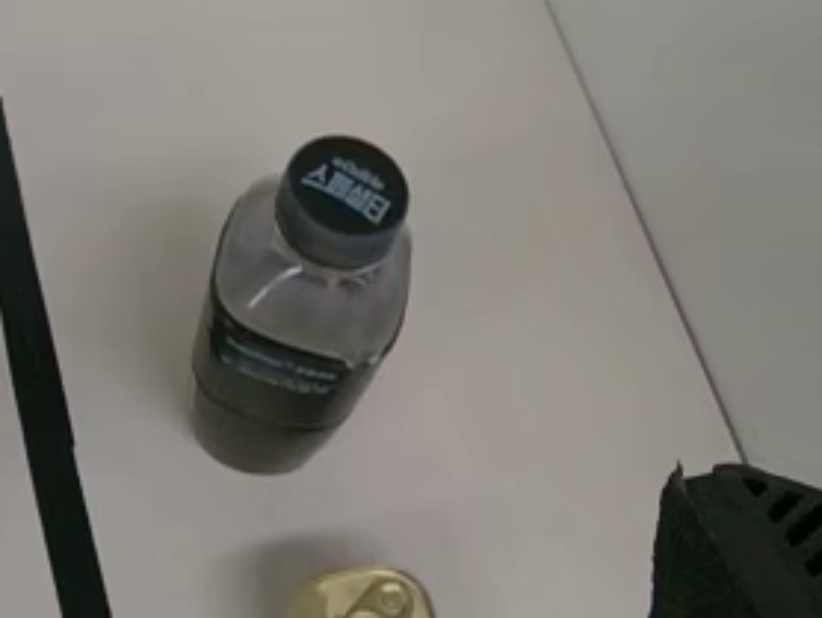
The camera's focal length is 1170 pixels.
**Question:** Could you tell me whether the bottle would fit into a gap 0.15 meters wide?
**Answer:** yep

